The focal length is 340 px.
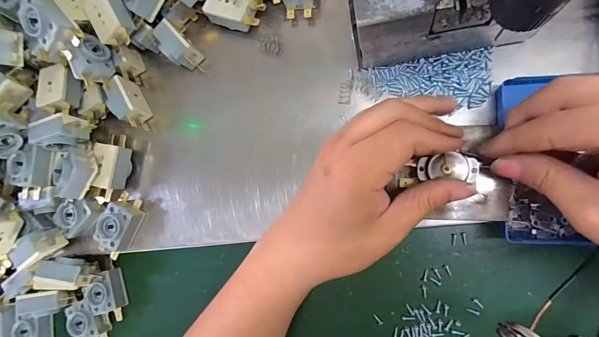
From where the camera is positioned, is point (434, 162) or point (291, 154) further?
point (291, 154)

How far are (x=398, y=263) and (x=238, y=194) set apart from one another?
0.146 m

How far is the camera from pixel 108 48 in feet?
0.973

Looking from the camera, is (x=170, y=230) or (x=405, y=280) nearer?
(x=405, y=280)

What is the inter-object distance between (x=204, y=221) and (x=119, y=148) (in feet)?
0.315

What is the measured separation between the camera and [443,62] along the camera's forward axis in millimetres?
253

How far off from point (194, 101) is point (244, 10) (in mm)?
92

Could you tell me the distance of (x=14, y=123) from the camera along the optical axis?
285 mm

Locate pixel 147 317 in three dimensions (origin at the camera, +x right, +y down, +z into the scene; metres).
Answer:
(-0.144, 0.143, 0.331)

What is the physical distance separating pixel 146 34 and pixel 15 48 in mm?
95

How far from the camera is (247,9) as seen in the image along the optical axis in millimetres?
280

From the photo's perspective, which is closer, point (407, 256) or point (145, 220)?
point (407, 256)

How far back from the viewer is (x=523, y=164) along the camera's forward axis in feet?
0.636

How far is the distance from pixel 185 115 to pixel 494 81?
0.852 ft

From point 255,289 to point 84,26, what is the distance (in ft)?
0.843

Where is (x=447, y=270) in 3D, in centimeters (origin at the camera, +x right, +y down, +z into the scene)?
(11.9, 8.1, 26.7)

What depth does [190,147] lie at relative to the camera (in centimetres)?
30.9

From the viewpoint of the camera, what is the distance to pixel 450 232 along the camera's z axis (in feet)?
0.883

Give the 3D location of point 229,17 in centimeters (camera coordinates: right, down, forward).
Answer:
(-5.7, -12.4, 28.1)

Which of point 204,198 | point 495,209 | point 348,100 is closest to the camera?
point 495,209

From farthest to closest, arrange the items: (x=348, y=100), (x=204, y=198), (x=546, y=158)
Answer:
(x=204, y=198), (x=348, y=100), (x=546, y=158)

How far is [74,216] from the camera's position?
30.8 centimetres

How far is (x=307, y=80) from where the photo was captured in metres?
0.291
